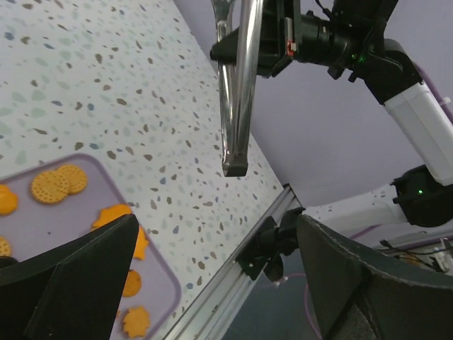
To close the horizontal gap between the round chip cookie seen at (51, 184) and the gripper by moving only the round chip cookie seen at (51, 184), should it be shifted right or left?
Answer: Right.
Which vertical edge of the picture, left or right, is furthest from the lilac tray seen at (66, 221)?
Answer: Right.
